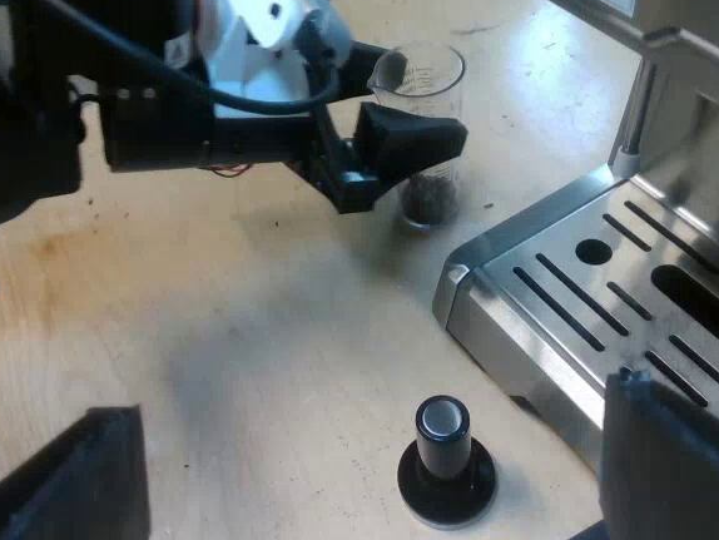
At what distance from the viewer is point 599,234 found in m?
0.421

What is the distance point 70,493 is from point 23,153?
0.868 ft

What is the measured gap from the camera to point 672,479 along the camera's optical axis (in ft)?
0.292

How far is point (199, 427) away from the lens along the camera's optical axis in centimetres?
43.7

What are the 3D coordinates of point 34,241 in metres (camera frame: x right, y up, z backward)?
(-0.232, 0.021, -0.551)

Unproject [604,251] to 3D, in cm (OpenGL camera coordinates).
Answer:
(13.2, 1.0, -41.4)

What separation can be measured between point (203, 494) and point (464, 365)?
0.161 metres

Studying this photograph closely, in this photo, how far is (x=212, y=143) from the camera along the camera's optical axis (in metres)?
0.372

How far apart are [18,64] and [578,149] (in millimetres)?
377

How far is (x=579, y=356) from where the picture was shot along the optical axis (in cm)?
37.4

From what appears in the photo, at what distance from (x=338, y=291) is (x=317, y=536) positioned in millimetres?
158

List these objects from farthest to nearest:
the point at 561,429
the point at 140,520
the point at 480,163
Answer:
the point at 480,163
the point at 561,429
the point at 140,520

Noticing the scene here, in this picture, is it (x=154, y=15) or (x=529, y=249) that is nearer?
(x=154, y=15)

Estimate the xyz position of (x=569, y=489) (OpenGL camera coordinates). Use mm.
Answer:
(106, -111, -389)

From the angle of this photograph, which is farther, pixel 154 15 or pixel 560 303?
pixel 560 303

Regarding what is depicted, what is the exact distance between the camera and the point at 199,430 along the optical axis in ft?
1.430

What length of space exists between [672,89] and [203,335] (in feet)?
0.984

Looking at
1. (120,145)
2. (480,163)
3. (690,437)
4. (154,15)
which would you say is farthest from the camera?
(480,163)

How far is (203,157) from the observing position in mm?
375

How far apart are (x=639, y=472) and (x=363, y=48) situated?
0.397 m

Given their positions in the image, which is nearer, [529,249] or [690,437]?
[690,437]

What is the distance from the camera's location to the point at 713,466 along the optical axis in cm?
8.0

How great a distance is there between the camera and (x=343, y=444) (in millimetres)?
419
